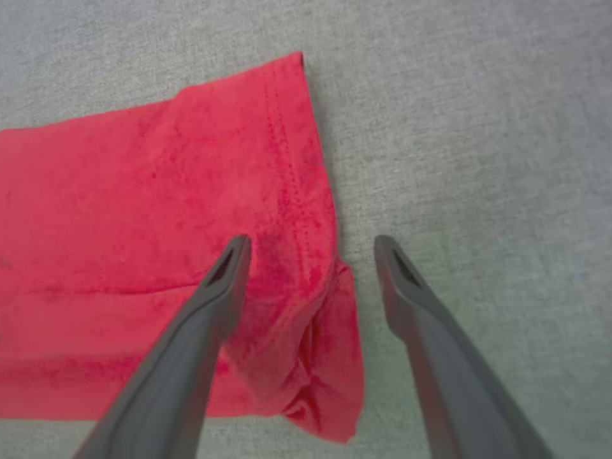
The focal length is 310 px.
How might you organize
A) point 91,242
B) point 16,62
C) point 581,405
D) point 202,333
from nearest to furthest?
point 202,333
point 581,405
point 91,242
point 16,62

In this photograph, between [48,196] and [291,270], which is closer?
[291,270]

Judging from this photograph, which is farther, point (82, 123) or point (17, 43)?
point (17, 43)

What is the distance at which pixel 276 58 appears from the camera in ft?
0.439

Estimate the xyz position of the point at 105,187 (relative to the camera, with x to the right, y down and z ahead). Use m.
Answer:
(-0.090, -0.019, 0.139)

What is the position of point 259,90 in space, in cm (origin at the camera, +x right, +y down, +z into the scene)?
(-1.8, -5.5, 12.2)

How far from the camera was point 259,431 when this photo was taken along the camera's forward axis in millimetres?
128

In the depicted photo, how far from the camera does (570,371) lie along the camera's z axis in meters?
0.104

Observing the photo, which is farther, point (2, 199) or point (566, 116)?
point (2, 199)

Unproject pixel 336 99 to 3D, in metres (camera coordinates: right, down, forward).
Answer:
(0.013, -0.053, 0.126)

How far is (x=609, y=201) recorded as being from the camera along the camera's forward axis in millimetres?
104

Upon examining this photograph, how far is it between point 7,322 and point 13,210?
0.180 feet

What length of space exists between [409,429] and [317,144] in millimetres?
113

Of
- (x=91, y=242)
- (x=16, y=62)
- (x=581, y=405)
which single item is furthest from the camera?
(x=16, y=62)

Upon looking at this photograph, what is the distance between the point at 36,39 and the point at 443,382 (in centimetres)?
25.7

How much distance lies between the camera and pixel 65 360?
0.142 meters

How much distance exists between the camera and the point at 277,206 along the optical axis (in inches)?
4.70

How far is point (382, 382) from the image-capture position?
0.118 m

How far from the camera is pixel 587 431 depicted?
102mm

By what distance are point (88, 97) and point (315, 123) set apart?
0.391 ft

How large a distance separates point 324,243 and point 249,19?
0.355 feet

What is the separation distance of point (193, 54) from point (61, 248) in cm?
10.9

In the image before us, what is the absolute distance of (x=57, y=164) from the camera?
0.146 m
